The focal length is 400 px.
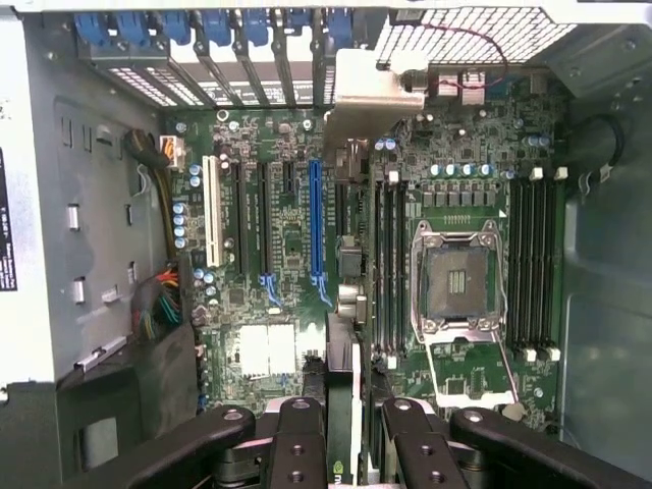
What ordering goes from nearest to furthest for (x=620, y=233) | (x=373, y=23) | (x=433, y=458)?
(x=433, y=458), (x=373, y=23), (x=620, y=233)

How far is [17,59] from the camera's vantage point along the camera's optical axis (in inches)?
6.78

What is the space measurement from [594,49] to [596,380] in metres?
0.23

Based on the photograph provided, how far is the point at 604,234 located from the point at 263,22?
269mm

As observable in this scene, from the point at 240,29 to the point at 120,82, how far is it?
0.09 m

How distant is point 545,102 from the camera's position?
1.056 ft

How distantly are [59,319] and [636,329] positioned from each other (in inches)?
13.33

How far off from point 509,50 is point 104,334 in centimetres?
30.6

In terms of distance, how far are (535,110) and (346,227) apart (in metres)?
0.18

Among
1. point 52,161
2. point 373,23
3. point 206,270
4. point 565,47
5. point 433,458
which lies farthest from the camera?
point 206,270

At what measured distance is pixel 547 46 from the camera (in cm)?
25.4

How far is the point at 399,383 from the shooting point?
34.0cm

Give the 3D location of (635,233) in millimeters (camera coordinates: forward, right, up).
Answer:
(258, 202, 10)

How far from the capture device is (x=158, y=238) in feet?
1.02

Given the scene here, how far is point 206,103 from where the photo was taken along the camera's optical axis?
0.985 feet

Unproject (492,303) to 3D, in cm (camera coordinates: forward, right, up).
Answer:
(33.5, 14.0, -4.5)

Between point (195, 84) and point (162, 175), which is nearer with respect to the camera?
point (195, 84)

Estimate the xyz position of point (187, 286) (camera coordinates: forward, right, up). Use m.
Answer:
(0.317, -0.109, -0.030)

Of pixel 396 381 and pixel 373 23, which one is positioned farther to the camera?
pixel 396 381

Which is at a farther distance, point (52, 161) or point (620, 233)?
point (620, 233)

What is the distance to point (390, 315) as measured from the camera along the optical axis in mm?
334

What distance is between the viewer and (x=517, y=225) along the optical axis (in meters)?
0.33

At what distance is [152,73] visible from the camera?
0.764ft
